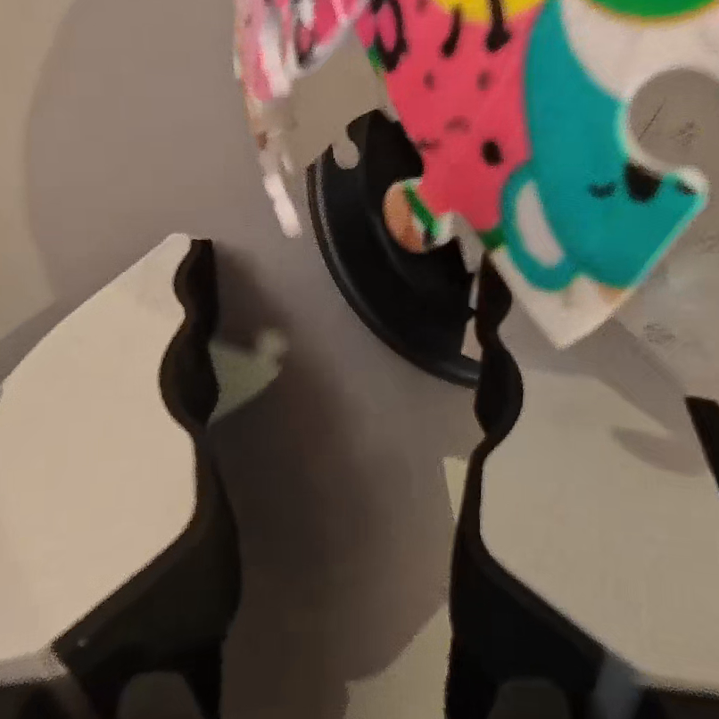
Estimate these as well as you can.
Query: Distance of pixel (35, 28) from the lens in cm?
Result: 13.6 cm
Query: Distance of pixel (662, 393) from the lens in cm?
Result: 9.2 cm
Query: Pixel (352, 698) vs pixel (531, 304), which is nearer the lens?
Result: pixel (531, 304)
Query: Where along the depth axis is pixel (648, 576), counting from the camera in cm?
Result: 7.1 cm
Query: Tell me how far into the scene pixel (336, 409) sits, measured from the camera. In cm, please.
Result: 15.0 cm
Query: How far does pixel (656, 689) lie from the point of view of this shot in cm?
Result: 6.3 cm
